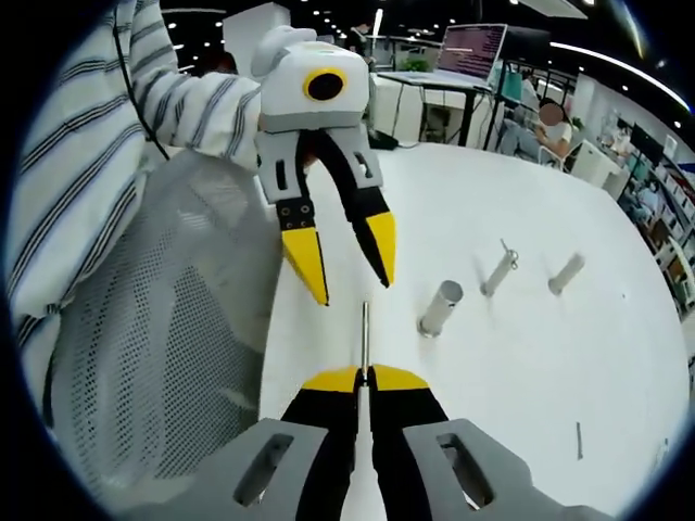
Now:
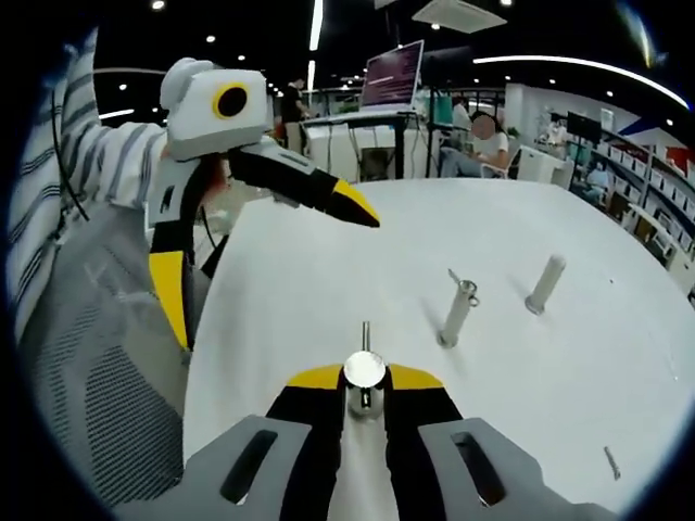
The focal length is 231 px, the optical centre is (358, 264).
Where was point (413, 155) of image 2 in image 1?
[476, 120]
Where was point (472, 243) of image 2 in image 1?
[519, 223]
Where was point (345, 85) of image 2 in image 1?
[413, 36]
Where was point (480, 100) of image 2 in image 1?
[550, 81]
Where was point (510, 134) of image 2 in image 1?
[575, 124]
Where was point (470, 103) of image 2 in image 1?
[540, 82]
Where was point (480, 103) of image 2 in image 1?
[550, 84]
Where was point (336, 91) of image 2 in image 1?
[402, 40]
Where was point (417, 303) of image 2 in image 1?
[470, 258]
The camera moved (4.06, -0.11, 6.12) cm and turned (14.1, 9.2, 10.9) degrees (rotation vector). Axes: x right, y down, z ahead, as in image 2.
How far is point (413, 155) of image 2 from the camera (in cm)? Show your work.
Match in image 1: (476, 120)
Lens distortion: too large to triangulate
Estimated depth ≈ 184.6 cm
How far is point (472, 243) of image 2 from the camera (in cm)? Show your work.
Match in image 1: (519, 223)
Lens distortion: too large to triangulate
Estimated depth ≈ 30.0 cm
